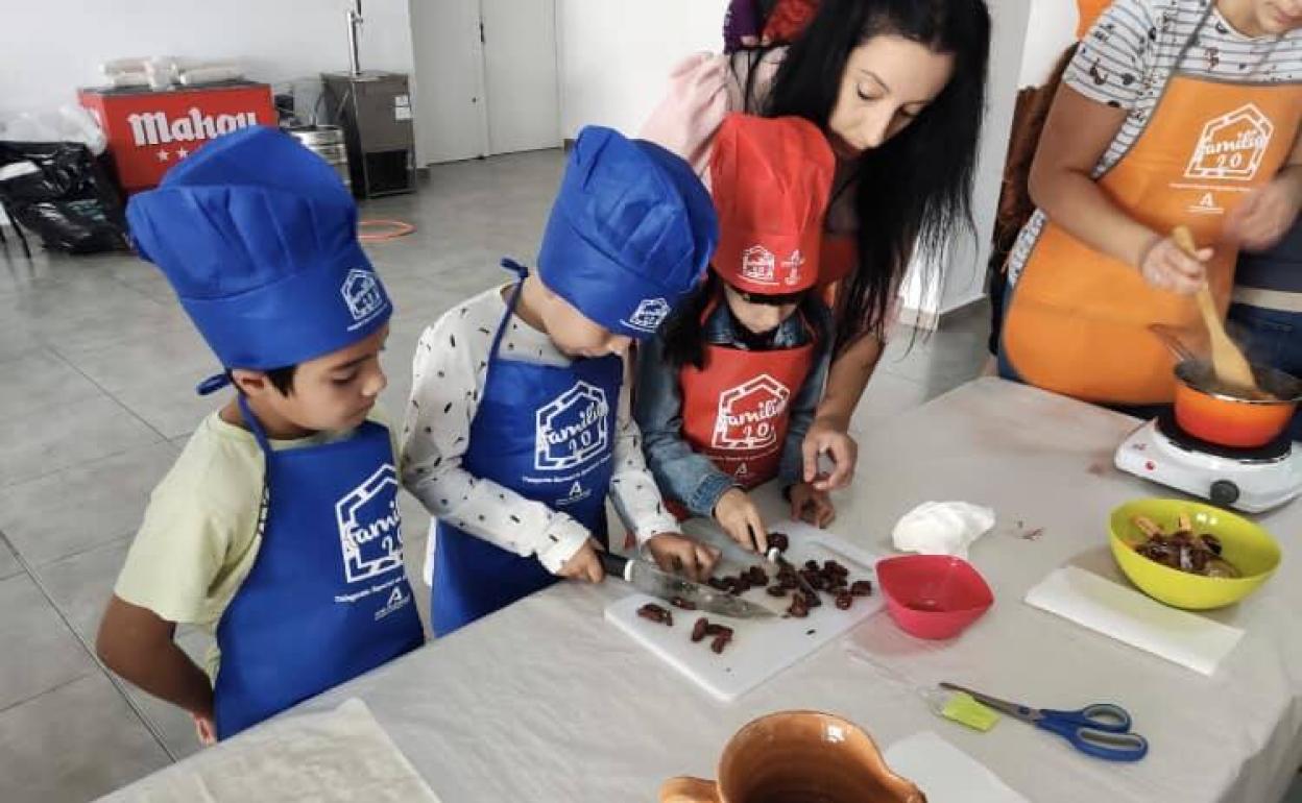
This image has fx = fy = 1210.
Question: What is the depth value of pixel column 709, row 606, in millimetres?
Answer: 1373 mm

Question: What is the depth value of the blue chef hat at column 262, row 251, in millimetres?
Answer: 1232 mm

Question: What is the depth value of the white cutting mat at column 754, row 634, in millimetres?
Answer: 1334 mm

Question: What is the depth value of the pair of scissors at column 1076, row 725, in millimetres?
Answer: 1206 mm

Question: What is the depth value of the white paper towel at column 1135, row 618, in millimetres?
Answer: 1360 mm

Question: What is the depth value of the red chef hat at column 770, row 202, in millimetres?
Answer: 1511 mm

